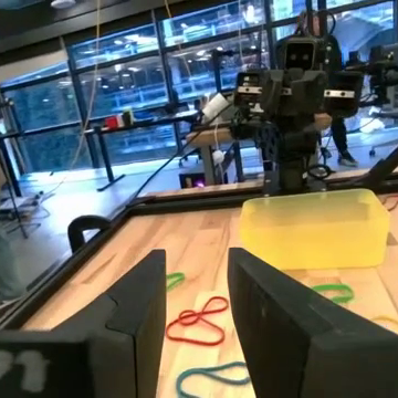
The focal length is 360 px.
- the yellow translucent bin at (314, 226) est. width (mm): 182
